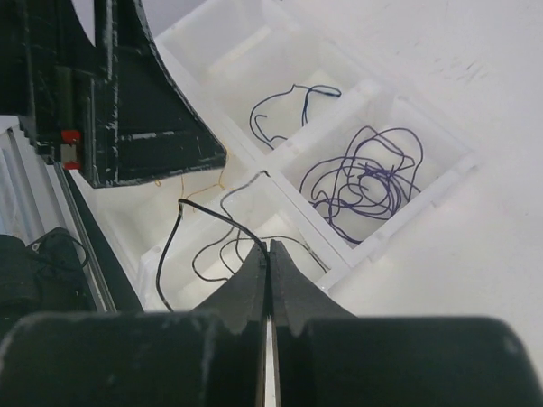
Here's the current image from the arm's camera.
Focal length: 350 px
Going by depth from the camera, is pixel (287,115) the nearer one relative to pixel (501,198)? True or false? False
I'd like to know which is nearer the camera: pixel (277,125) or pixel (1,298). Pixel (1,298)
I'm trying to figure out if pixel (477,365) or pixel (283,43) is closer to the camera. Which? Pixel (477,365)
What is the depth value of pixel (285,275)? 10.3 cm
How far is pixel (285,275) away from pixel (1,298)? 29.1 cm
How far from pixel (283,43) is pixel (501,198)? 29.2 cm
